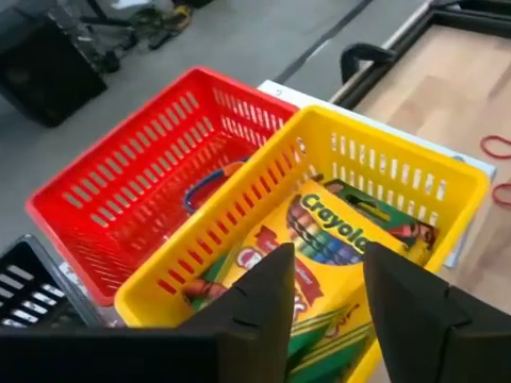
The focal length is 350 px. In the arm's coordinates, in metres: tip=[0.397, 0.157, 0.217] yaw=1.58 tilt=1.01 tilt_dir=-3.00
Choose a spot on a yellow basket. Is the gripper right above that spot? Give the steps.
Yellow basket: at (324, 144)
Where the gripper would land: (352, 317)
Error right in the image ≈ -0.007 m
Error up in the image ≈ 0.107 m
Image right, in the arm's axes = (cos(yaw), sin(yaw)) = (cos(1.58), sin(1.58)) = (-0.009, 1.000)
Image up, in the arm's axes = (-sin(yaw), cos(yaw)) = (-1.000, -0.009)
Move = error right · image right + error up · image up = -0.007 · (-0.009, 1.000) + 0.107 · (-1.000, -0.009) = (-0.107, -0.008) m
Target = tip + move = (0.397, 0.157) + (-0.107, -0.008) = (0.290, 0.149) m
Length of the move = √((-0.107)² + (-0.008)²) = 0.107 m
Lined up (within 0.02 m)? 0.107 ≥ 0.02, so no
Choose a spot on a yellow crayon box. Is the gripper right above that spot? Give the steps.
Yellow crayon box: at (314, 221)
Where the gripper would land: (352, 317)
Error right in the image ≈ -0.016 m
Error up in the image ≈ 0.051 m
Image right, in the arm's axes = (cos(yaw), sin(yaw)) = (cos(1.58), sin(1.58)) = (-0.009, 1.000)
Image up, in the arm's axes = (-sin(yaw), cos(yaw)) = (-1.000, -0.009)
Move = error right · image right + error up · image up = -0.016 · (-0.009, 1.000) + 0.051 · (-1.000, -0.009) = (-0.051, -0.016) m
Target = tip + move = (0.397, 0.157) + (-0.051, -0.016) = (0.346, 0.141) m
Length of the move = √((-0.051)² + (-0.016)²) = 0.053 m
Lined up (within 0.02 m)? 0.053 ≥ 0.02, so no
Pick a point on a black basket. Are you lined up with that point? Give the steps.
Black basket: at (18, 296)
Where the gripper would land: (352, 317)
Error right in the image ≈ -0.208 m
Error up in the image ≈ 0.028 m
Image right, in the arm's axes = (cos(yaw), sin(yaw)) = (cos(1.58), sin(1.58)) = (-0.009, 1.000)
Image up, in the arm's axes = (-sin(yaw), cos(yaw)) = (-1.000, -0.009)
Move = error right · image right + error up · image up = -0.208 · (-0.009, 1.000) + 0.028 · (-1.000, -0.009) = (-0.026, -0.208) m
Target = tip + move = (0.397, 0.157) + (-0.026, -0.208) = (0.371, -0.051) m
Length of the move = √((-0.026)² + (-0.208)²) = 0.210 m
Lined up (within 0.02 m)? 0.210 ≥ 0.02, so no
